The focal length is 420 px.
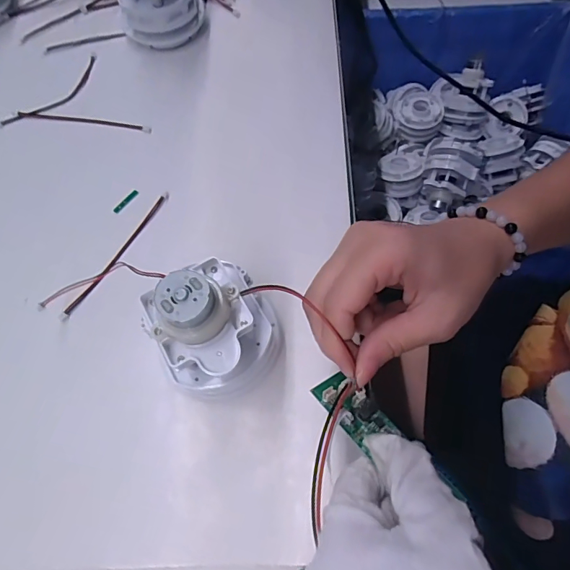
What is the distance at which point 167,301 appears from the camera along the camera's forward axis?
7.10 inches

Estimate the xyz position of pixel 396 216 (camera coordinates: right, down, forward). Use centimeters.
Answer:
(16.2, -10.0, 59.8)

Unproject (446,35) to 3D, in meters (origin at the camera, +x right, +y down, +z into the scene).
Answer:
(0.252, -0.386, 0.639)

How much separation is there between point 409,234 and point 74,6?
0.384 m

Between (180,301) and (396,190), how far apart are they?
1.597 ft

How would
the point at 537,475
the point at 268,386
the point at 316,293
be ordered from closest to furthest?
the point at 316,293 < the point at 268,386 < the point at 537,475

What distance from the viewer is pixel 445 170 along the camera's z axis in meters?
0.543

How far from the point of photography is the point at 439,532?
0.144 meters

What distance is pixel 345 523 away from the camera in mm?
156

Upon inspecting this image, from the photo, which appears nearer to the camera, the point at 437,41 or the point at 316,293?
the point at 316,293

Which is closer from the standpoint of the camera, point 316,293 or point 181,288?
point 181,288

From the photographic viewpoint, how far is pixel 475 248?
19.5cm

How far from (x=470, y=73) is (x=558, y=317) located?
446mm

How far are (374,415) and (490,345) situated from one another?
0.709ft

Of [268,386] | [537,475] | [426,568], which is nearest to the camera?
[426,568]

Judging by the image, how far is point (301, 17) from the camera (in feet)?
1.211

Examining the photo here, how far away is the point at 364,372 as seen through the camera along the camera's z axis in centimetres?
19.4

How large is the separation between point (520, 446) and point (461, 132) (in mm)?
496

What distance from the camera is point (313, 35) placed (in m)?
0.363

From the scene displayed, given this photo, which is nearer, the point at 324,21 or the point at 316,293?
the point at 316,293

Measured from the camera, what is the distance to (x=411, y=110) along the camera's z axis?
0.633 m

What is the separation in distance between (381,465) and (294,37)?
347mm

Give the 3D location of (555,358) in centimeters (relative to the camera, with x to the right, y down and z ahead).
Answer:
(21.7, 5.9, 32.5)
